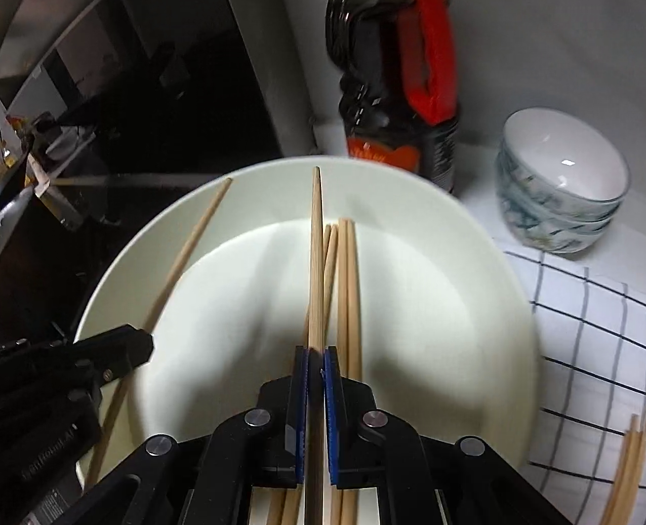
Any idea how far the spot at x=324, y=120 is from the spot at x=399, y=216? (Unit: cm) 19.3 cm
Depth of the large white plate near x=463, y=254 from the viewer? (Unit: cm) 18.0 cm
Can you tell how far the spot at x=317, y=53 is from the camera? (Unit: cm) 27.6 cm
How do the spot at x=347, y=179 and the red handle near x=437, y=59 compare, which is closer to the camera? The red handle near x=437, y=59
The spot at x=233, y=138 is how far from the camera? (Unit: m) 0.307 m
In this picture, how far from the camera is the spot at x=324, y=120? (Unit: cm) 34.5 cm
